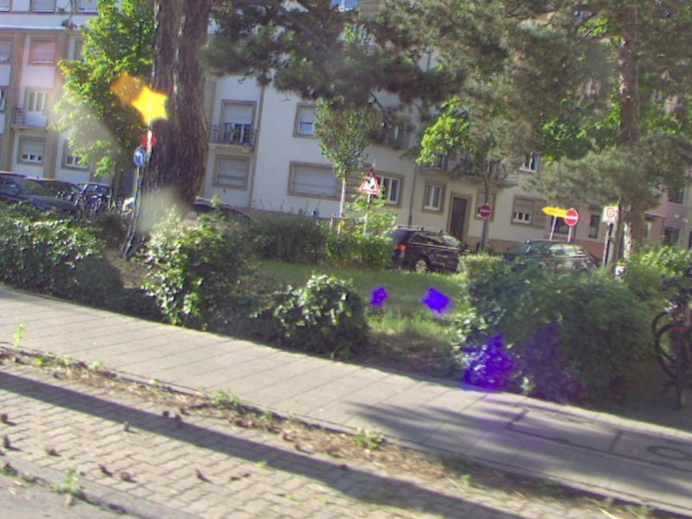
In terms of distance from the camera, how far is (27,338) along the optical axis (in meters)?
7.73

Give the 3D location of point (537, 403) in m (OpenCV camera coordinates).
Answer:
(1.62, 1.19, 7.59)

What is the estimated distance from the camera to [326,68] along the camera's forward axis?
11.2 m

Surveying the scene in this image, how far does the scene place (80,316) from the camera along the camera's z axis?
30.0ft

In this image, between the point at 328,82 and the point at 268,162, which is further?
the point at 268,162

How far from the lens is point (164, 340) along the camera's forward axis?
333 inches

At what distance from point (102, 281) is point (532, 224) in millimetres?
47046

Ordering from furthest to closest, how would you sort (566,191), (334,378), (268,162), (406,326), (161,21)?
(268,162) → (566,191) → (161,21) → (406,326) → (334,378)

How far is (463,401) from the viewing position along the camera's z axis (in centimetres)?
719

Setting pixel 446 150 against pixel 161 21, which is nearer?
pixel 161 21

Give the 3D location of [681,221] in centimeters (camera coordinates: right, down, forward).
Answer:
(2446, -274, 6559)

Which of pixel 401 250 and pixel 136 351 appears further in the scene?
pixel 401 250

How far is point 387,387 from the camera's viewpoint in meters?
7.46

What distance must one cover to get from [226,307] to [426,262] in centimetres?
1746

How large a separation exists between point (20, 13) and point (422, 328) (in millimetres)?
50064

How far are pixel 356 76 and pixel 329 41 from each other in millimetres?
2072

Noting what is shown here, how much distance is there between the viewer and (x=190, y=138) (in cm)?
1305

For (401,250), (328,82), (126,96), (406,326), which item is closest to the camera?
(406,326)

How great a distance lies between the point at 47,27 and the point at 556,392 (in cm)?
5138

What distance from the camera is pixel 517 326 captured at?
307 inches

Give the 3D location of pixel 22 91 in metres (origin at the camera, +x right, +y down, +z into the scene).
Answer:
(-21.13, -10.56, 53.39)

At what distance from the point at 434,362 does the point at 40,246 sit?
16.2 feet

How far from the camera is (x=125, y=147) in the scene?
35.7 m
